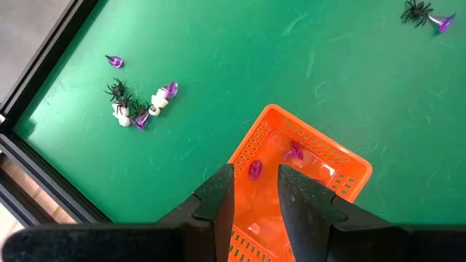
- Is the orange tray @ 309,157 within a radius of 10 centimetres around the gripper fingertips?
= No.
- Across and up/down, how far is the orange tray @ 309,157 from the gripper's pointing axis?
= Right 7.5 centimetres and down 6.3 centimetres.
